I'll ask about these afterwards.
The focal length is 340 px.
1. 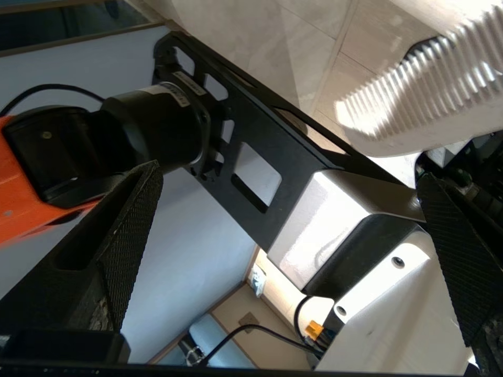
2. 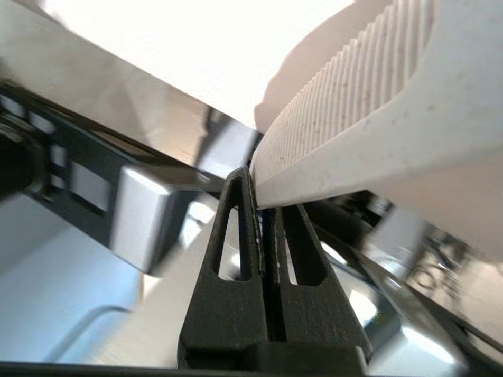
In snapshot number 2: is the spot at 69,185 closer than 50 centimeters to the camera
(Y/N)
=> Y
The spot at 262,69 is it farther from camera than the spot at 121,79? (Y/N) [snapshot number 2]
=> N
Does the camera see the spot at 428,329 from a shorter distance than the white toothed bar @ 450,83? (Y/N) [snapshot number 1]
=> N
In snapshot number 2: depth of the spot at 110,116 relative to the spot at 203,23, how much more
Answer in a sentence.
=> The spot at 110,116 is farther from the camera than the spot at 203,23 by 102.3 centimeters.
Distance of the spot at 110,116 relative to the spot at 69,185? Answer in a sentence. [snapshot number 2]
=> Between the spot at 69,185 and the spot at 110,116, the distance is 85.5 centimeters.
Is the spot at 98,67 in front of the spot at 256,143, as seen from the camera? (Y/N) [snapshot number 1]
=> N
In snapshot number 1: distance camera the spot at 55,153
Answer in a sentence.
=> The camera is separated from the spot at 55,153 by 24.5 centimeters.
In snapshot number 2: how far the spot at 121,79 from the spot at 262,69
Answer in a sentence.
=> Taking depth into account, the spot at 121,79 and the spot at 262,69 are 116.5 centimeters apart.
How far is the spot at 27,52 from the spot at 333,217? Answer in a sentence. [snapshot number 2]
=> The distance from the spot at 27,52 to the spot at 333,217 is 133.3 centimeters.
